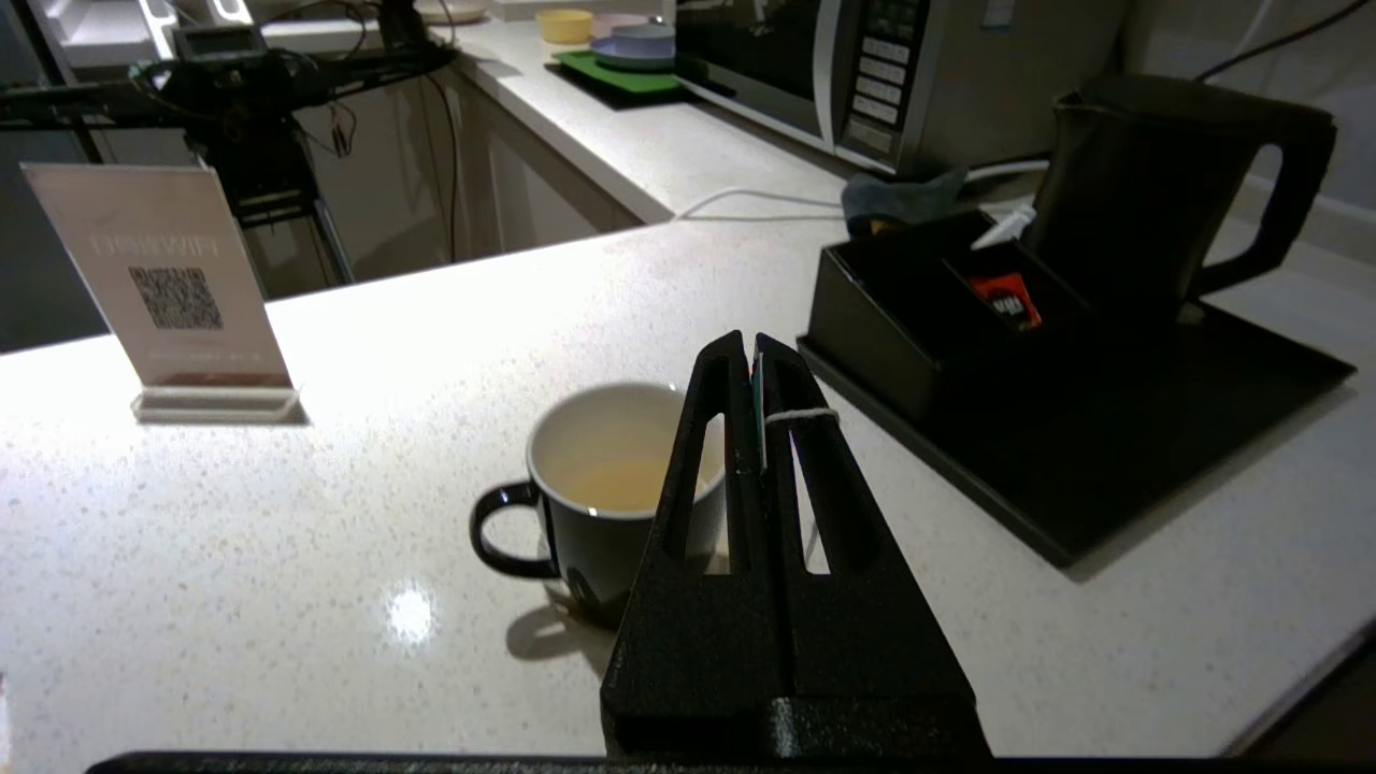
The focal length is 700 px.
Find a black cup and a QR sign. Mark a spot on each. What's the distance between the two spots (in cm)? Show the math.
Black cup: at (599, 447), depth ~ 33.9 cm
QR sign: at (174, 288), depth ~ 42.2 cm
Offset across the image ~ 28.4 cm
Depth offset = 42.2 - 33.9 = 8.3 cm
Distance = sqrt(offset across the image**2 + depth offset**2) = sqrt(28.4**2 + 8.3**2) = 29.6 cm
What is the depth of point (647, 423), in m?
0.343
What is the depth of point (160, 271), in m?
0.415
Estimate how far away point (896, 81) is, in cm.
70.4
